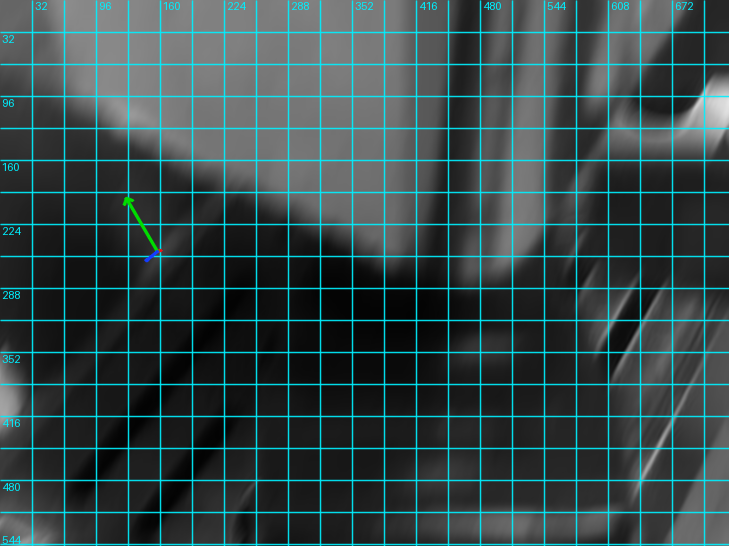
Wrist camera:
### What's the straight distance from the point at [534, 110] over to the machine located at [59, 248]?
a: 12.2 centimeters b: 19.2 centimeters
b

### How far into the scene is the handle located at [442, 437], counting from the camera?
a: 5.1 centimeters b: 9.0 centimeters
b

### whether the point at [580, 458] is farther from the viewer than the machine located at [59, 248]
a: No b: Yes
a

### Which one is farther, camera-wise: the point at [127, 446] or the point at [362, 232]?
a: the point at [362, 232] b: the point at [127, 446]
b

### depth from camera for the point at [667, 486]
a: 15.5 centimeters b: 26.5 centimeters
b

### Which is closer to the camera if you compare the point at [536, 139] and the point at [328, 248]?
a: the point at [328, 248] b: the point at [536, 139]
b

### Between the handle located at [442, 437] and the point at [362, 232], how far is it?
1.9 centimeters

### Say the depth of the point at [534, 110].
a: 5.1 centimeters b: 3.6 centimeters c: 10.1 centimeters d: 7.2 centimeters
d

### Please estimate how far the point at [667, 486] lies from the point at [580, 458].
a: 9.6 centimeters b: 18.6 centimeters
b

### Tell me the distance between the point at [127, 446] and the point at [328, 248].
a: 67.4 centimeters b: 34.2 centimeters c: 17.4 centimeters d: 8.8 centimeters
c

